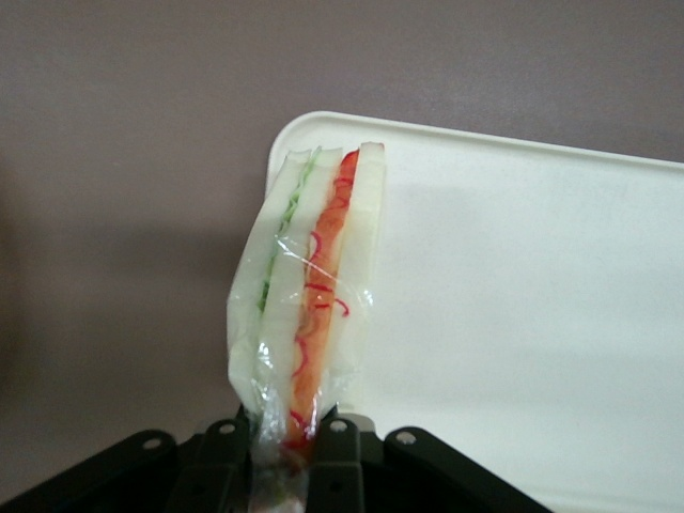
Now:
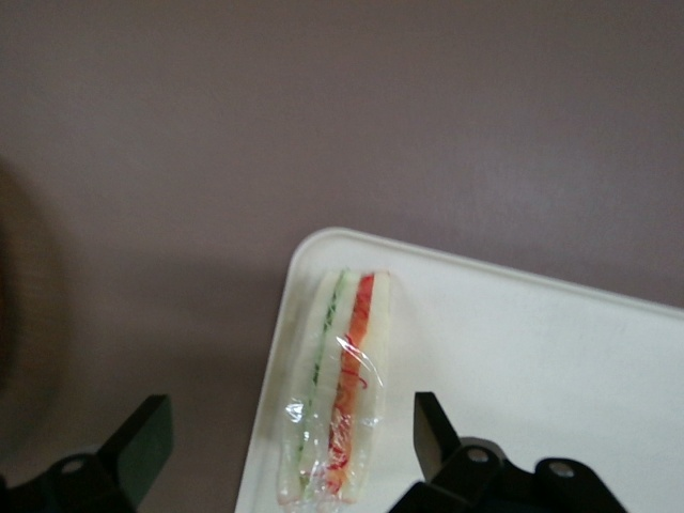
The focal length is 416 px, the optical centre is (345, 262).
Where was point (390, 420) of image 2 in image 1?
[393, 316]
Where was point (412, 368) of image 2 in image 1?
[411, 258]
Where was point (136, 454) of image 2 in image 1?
on the gripper
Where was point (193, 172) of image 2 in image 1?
[139, 61]
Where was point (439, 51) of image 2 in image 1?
out of view
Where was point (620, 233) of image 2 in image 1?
[619, 89]
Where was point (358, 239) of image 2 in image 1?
[342, 123]
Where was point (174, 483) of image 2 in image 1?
[170, 414]
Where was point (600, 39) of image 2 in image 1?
out of view
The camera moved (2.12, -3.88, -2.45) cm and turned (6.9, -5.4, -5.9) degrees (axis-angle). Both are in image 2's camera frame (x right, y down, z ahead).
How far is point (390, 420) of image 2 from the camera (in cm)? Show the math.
Same point in image 1: (393, 316)
Lens distortion: small
With the camera's turn undone = (393, 316) rotated by (-6.9, 5.4, 5.9) degrees = (426, 376)
Parallax in y = 376 - 420 = -44 px
Pixels from centre = 376 - 262 = 114 px
Depth = (focal length · move down - pixels from centre · move ahead) / parallax = (416 · (-3.88) - 114 · (-2.45)) / (-44) = (-1614.08 - (-279.3)) / (-44) = -1334.78 / (-44) = 30.3 cm
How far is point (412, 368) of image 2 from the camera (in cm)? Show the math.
Same point in image 1: (411, 258)
Lens distortion: small
With the camera's turn undone = (411, 258) rotated by (-6.9, 5.4, 5.9) degrees = (450, 318)
Parallax in y = 318 - 368 = -50 px
Pixels from centre = 318 - 262 = 56 px
Depth = (focal length · move down - pixels from centre · move ahead) / parallax = (416 · (-3.88) - 56 · (-2.45)) / (-50) = (-1614.08 - (-137.2)) / (-50) = -1476.88 / (-50) = 29.5 cm
